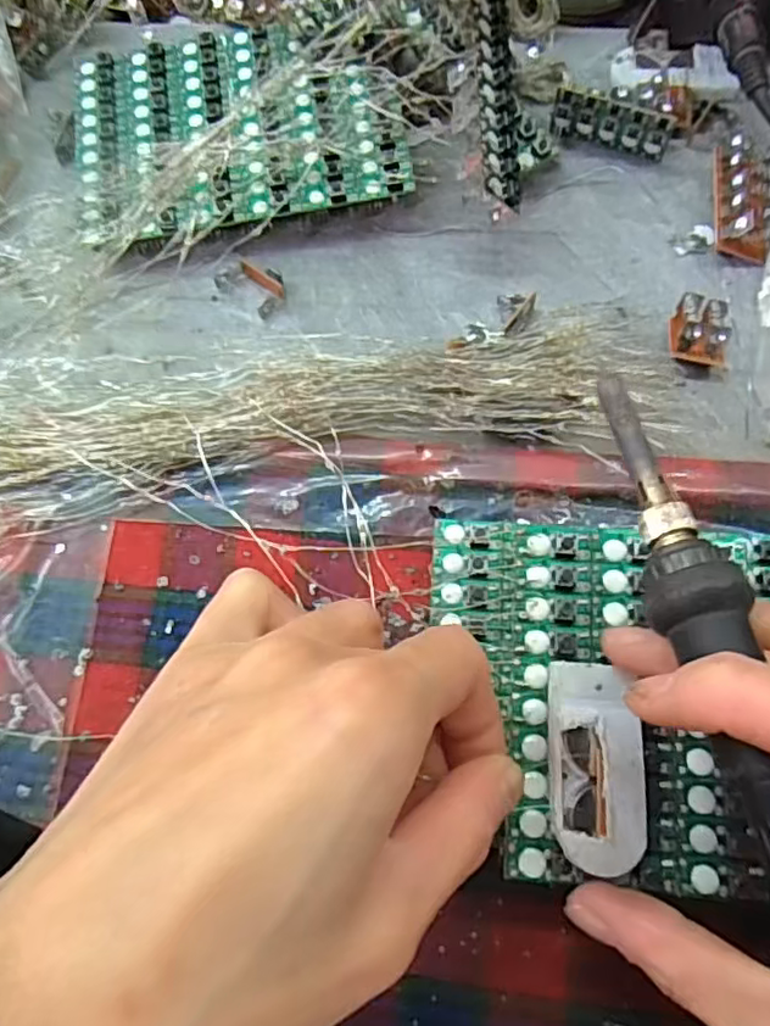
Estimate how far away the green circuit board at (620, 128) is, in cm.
27.9
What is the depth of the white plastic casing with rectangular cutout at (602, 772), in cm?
18.3
